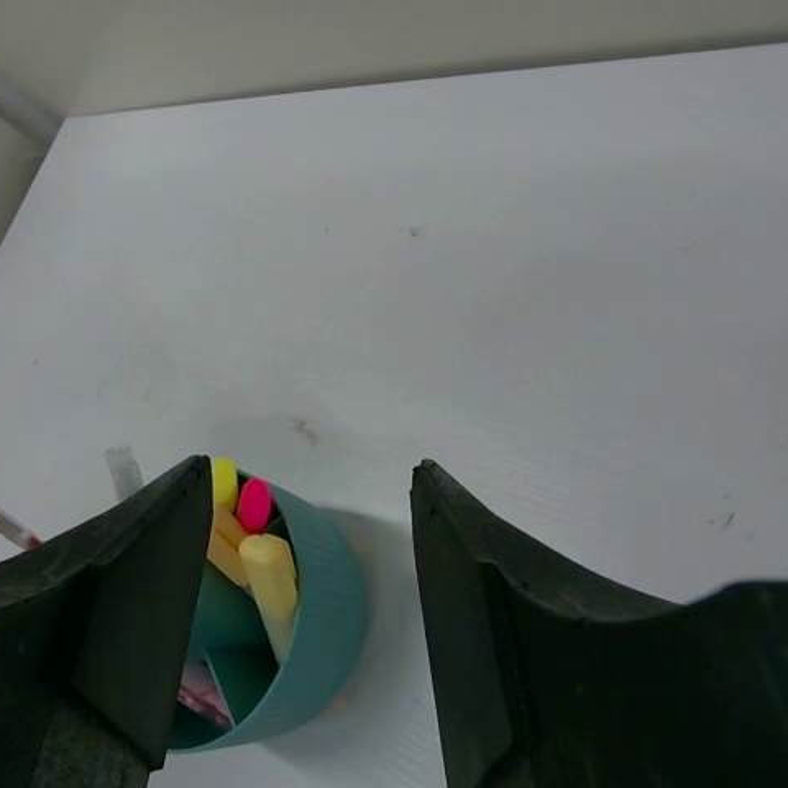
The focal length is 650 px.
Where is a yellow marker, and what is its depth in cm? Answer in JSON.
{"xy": [266, 554], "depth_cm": 29.6}
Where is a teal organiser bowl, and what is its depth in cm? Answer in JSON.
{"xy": [271, 698], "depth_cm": 30.4}
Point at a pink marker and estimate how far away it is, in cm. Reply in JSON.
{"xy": [256, 499], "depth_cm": 32.6}
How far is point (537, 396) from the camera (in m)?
0.388
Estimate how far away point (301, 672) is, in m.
0.316
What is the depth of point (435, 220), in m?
0.474
